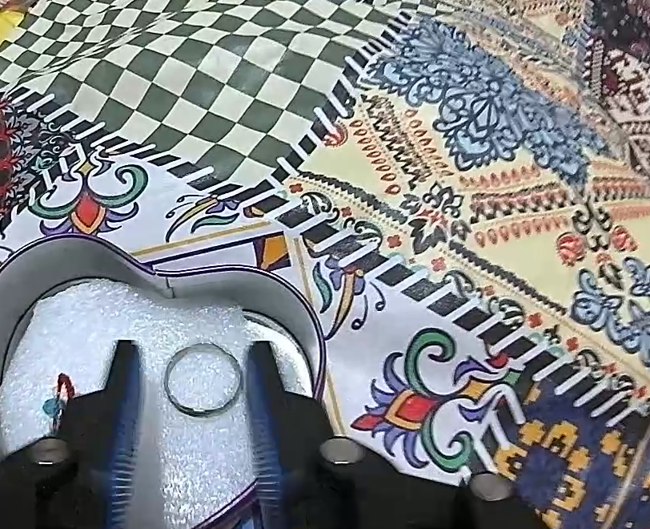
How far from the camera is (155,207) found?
17.1 centimetres

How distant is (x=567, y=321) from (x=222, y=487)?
0.401 feet

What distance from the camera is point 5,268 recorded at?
12.0 cm

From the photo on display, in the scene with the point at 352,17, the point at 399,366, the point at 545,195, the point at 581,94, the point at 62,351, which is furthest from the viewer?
the point at 581,94

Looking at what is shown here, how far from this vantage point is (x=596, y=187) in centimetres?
18.8

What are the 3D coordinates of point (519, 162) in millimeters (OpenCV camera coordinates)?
(80, -38, 185)

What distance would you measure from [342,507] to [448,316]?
0.09 m

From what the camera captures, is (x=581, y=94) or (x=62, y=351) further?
(x=581, y=94)

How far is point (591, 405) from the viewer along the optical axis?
6.01 inches

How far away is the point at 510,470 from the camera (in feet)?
0.49

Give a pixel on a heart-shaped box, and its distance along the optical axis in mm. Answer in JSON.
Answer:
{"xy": [10, 292], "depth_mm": 123}

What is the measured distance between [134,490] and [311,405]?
0.05m

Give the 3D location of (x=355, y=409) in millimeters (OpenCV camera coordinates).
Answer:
(11, 45, 153)

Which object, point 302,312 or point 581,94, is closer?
point 302,312

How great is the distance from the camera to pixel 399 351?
0.16 metres

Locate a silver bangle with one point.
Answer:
(204, 381)

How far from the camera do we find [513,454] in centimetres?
15.2

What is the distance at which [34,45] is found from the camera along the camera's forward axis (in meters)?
0.26

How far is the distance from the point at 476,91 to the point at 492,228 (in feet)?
0.23
